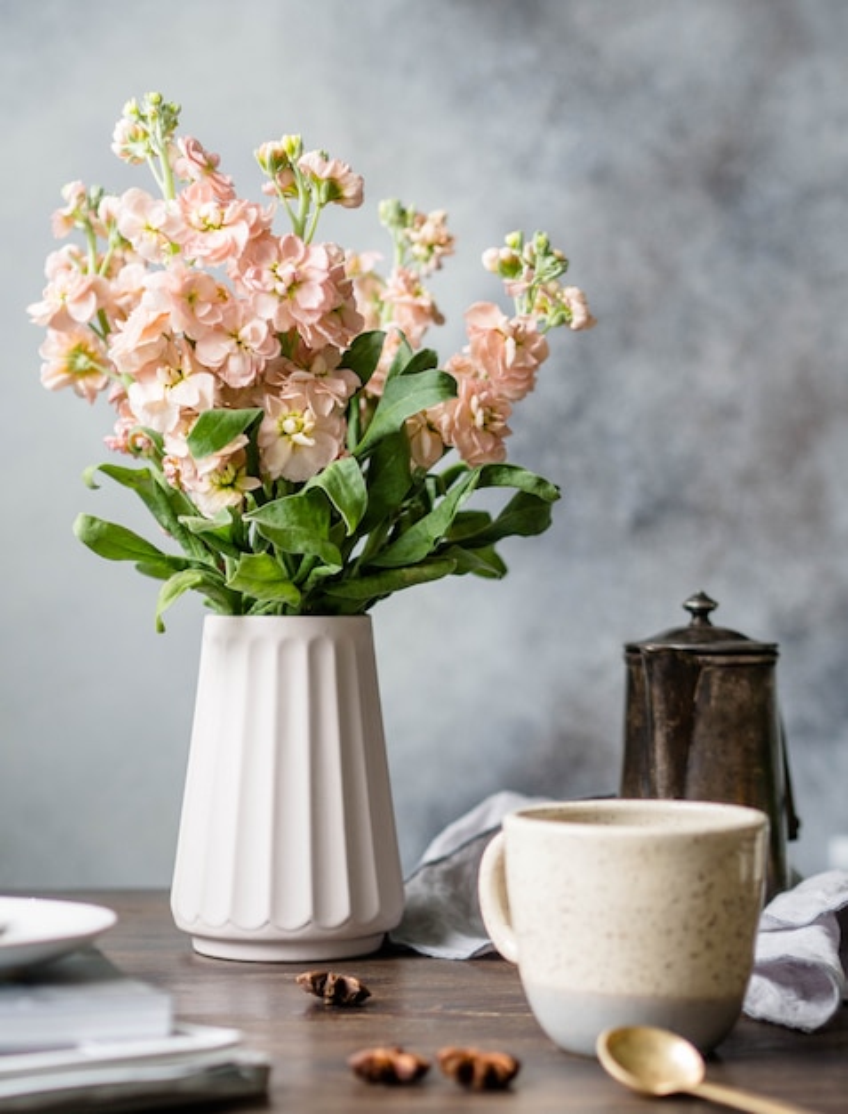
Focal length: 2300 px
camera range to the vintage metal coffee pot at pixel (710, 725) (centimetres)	128.6
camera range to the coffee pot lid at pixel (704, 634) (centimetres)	130.1
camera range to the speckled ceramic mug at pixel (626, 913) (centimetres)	95.8
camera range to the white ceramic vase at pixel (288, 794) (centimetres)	118.7
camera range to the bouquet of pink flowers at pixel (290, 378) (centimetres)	116.9
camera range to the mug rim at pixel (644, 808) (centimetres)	104.7
